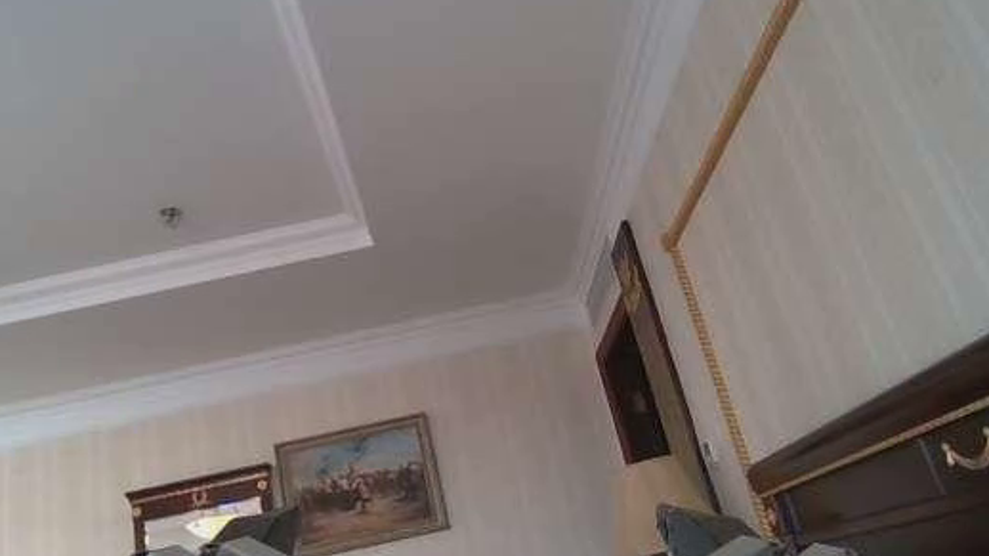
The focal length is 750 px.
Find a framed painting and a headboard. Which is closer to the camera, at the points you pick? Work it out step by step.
Framed painting: pixel (363, 486), depth ≈ 375.8 cm
Headboard: pixel (936, 480), depth ≈ 125.1 cm
Comparison: 125.1 < 375.8
Answer: headboard
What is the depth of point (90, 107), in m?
2.237
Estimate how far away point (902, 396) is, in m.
1.272
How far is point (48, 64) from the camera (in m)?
2.051
